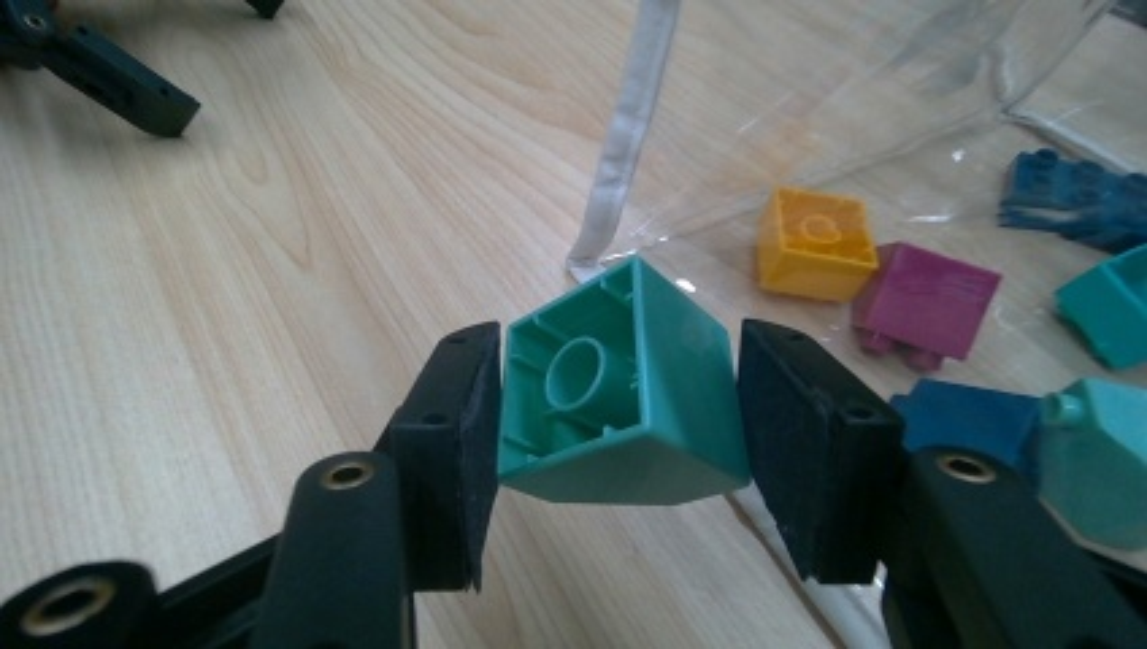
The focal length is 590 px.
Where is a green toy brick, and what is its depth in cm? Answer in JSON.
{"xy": [623, 390], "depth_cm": 9.5}
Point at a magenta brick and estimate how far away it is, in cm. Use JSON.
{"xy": [926, 304], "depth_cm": 18.1}
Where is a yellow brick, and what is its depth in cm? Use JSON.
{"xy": [815, 244], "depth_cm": 19.0}
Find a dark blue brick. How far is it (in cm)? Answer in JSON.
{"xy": [969, 420], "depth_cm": 15.2}
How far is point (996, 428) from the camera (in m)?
0.148
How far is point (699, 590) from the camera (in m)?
0.148
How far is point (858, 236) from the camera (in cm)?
19.3
